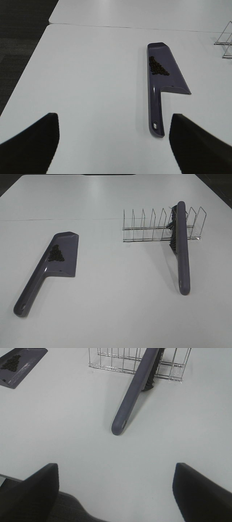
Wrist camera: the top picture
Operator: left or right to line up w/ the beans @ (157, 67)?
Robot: right
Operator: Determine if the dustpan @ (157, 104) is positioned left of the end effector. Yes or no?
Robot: No.
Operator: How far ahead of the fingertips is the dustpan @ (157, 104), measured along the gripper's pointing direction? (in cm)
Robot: 27.5
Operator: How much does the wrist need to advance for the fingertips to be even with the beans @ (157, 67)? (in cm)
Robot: 39.0
